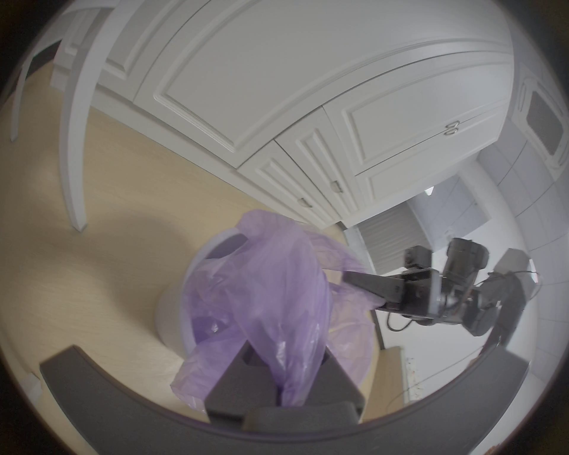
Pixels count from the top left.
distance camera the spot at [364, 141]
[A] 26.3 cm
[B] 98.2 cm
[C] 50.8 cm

C

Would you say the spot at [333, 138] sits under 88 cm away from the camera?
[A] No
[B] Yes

B

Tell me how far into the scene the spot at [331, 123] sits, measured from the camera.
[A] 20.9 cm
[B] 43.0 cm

B

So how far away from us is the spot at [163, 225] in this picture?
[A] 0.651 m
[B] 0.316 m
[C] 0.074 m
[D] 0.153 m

B

